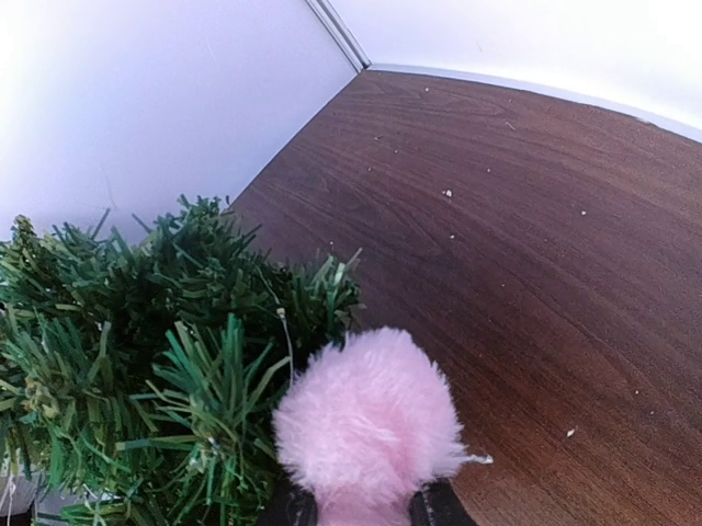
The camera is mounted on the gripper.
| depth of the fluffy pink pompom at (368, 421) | 76 millimeters. |
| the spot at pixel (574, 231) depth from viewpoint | 272 millimeters. |
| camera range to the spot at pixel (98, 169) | 509 millimeters. |
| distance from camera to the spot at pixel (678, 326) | 189 millimeters. |
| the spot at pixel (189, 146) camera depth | 584 millimeters. |
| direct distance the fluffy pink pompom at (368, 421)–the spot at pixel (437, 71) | 555 millimeters. |
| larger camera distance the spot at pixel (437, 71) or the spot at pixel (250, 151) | The spot at pixel (250, 151). |
